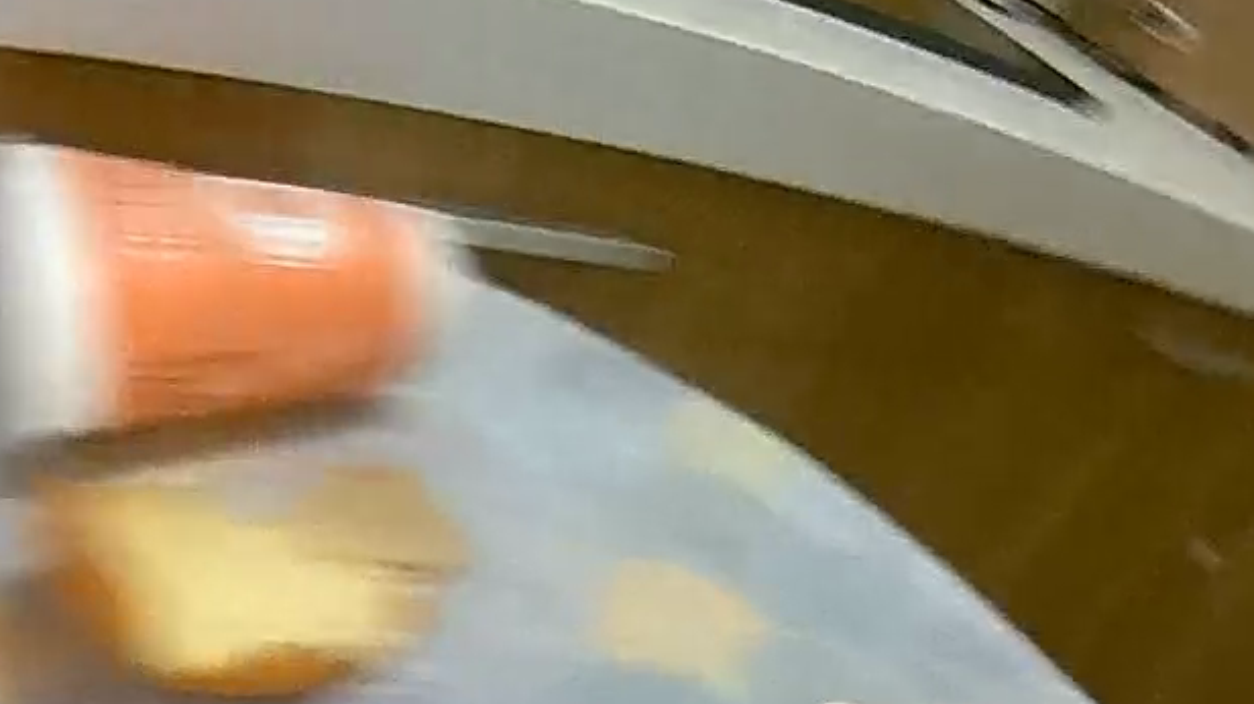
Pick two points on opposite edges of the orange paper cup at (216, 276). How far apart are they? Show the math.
Actual size ≈ 6.4 cm
Edge pixels: (206, 173), (232, 428)
Size in pixels = sqrt((232 - 206)^2 + (428 - 173)^2) = 256 px
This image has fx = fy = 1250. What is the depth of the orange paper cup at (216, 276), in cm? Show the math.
Distance from the camera = focal length * actual size / size in pixels = 1250 * 6.4 / 256 = 31.2 cm
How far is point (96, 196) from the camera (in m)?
0.286
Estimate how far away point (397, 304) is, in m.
0.321
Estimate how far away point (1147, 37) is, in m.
0.821
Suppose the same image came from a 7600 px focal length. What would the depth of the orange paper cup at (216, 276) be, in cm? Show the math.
Distance from the camera = focal length * actual size / size in pixels = 7600 * 6.4 / 256 = 190.0 cm
